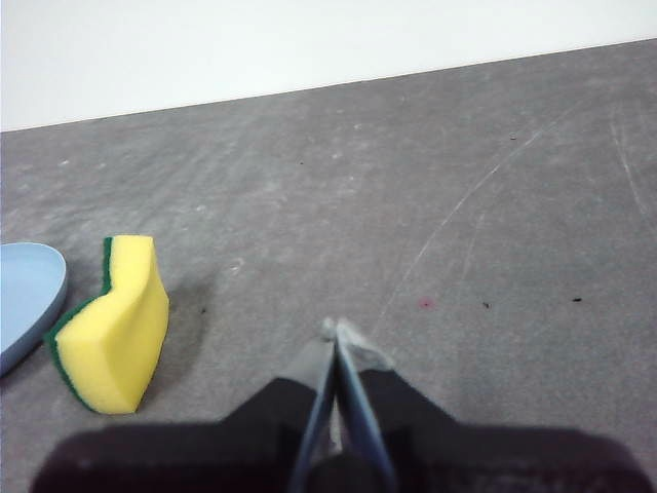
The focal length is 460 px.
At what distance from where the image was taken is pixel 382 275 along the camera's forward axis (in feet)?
1.090

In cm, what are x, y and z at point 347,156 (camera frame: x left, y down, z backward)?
(-1.2, -9.8, -51.2)

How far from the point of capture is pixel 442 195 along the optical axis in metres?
0.407

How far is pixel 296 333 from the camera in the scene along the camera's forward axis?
0.986 ft

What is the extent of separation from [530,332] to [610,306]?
0.051 m

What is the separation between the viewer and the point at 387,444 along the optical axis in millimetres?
71

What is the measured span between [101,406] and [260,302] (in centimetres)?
11.9

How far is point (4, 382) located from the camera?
309 mm

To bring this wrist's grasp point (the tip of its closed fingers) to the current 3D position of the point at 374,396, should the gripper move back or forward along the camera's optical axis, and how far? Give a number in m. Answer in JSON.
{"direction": "back", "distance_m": 0.046}

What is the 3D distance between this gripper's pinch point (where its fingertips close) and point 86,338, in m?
0.148

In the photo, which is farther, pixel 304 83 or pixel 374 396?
pixel 304 83

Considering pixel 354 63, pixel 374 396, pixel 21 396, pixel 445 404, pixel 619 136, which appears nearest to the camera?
pixel 374 396

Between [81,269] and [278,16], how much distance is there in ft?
1.602

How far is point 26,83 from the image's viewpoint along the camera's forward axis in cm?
81.6

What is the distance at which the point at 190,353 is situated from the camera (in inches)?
11.85

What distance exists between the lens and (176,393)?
276 millimetres

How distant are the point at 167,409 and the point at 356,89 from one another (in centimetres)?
56.6

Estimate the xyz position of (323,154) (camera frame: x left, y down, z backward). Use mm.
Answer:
(15, -103, -527)

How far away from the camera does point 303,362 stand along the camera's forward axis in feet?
0.339

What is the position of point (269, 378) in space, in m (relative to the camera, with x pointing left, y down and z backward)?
(0.040, 0.079, -0.273)

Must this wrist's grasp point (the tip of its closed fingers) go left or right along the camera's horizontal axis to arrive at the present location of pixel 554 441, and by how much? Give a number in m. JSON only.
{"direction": "right", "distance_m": 0.026}

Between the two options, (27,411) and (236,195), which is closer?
(27,411)

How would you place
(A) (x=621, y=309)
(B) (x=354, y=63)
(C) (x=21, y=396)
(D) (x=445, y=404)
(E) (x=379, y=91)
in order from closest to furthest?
(D) (x=445, y=404) → (A) (x=621, y=309) → (C) (x=21, y=396) → (E) (x=379, y=91) → (B) (x=354, y=63)

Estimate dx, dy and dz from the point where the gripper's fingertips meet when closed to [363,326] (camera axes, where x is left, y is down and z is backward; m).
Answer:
(-0.018, 0.026, -0.161)

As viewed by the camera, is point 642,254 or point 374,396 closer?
point 374,396

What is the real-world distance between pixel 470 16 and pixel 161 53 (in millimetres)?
485

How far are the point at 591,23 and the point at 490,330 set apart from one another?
0.590m
